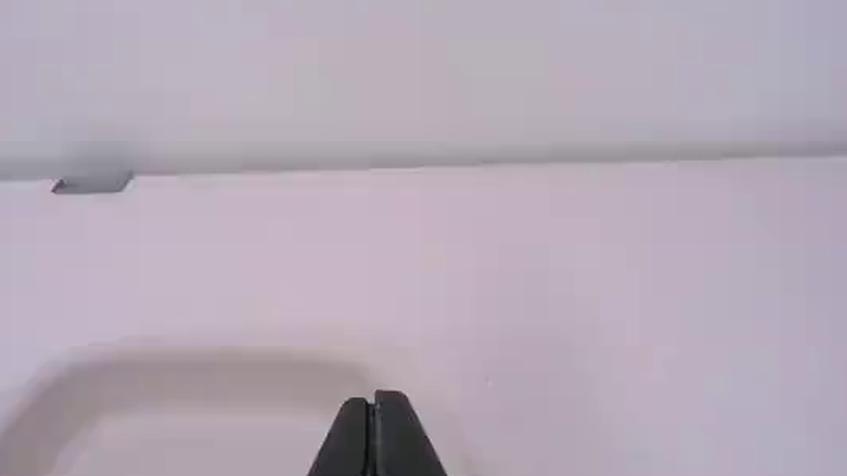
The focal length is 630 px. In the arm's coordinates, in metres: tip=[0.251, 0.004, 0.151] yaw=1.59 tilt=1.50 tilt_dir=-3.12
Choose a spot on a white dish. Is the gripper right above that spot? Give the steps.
White dish: pixel (164, 447)
Where the gripper would land: below the image
Offset right in the image ≈ -0.110 m
Offset up in the image ≈ 0.148 m
Image right, in the arm's axes = (cos(yaw), sin(yaw)) = (cos(1.59), sin(1.59)) = (-0.019, 1.000)
Image up, in the arm's axes = (-sin(yaw), cos(yaw)) = (-1.000, -0.019)
Move = offset right × image right + offset up × image up = -0.110 × (-0.019, 1.000) + 0.148 × (-1.000, -0.019) = (-0.146, -0.113) m
Goal = tip + move = (0.251, 0.004) + (-0.146, -0.113) = (0.105, -0.109) m
Length of the move = √((-0.146)² + (-0.113)²) = 0.185 m
Lined up (within 0.02 m)? 0.185 ≥ 0.02, so no
